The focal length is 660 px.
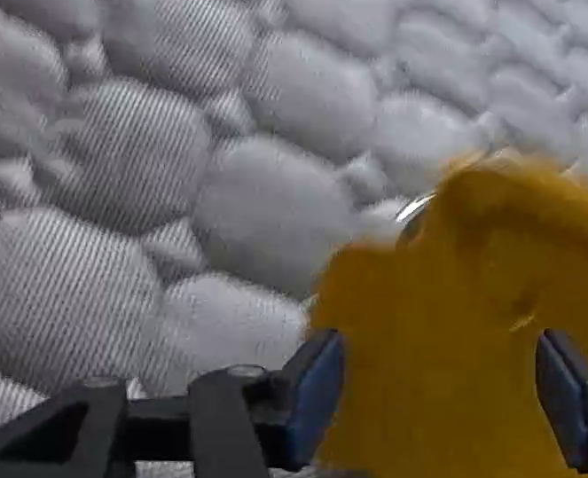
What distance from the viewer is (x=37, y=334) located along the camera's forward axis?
21.7cm

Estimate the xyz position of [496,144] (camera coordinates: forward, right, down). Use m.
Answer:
(0.356, 0.113, -0.053)

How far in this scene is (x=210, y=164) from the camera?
10.84 inches

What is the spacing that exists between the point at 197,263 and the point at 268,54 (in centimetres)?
11.8

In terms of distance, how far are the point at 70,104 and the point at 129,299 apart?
86mm

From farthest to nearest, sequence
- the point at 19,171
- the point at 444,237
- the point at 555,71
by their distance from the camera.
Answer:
the point at 555,71 → the point at 19,171 → the point at 444,237

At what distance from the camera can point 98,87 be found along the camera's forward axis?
0.269 m

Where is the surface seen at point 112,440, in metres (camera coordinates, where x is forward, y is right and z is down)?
(0.084, -0.025, 0.027)

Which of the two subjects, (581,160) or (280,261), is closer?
(280,261)

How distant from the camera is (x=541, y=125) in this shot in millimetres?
383

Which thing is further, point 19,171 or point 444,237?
point 19,171

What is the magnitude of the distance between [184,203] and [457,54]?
8.10 inches

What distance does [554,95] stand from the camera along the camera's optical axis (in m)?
0.405

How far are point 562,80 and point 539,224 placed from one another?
279 mm

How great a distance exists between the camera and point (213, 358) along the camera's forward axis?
0.789ft

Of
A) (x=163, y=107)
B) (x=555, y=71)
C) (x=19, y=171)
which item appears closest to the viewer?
(x=19, y=171)

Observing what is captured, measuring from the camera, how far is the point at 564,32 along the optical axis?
45.1cm

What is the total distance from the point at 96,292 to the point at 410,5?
10.22 inches

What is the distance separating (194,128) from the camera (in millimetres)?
280

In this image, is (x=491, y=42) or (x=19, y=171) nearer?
(x=19, y=171)

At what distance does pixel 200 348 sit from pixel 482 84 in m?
0.238

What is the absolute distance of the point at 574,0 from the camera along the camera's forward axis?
0.483m

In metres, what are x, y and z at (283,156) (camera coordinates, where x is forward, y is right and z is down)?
(0.292, -0.005, -0.036)
